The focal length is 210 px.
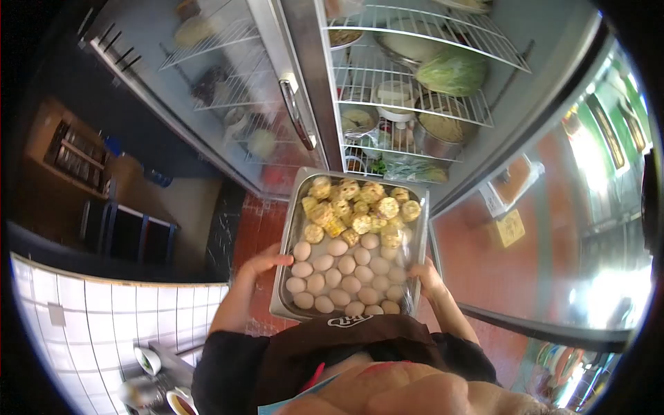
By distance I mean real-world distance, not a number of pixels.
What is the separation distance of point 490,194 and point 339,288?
0.937m

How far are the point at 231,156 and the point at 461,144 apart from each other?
109.7cm

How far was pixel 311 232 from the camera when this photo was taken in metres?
0.479

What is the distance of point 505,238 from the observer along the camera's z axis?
3.529 ft

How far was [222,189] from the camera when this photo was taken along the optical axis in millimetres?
1616

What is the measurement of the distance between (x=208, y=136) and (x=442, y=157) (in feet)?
3.318

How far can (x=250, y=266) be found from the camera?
17.15 inches

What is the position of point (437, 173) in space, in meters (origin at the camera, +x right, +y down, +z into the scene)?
(0.504, -0.137, 0.933)

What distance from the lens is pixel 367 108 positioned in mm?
807

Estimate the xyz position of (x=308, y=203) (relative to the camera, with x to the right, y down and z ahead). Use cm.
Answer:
(-5.9, 0.4, 49.4)

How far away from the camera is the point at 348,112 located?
31.96 inches

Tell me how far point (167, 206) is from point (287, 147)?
6.285ft

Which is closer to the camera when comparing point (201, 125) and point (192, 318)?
point (201, 125)

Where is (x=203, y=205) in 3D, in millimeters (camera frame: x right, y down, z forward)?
(-1158, 34, 1642)

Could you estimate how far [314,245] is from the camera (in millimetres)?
505

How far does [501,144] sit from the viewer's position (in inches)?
19.13

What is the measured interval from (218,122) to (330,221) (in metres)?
0.723

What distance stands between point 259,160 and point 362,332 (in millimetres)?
1095

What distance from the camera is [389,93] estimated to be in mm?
1135
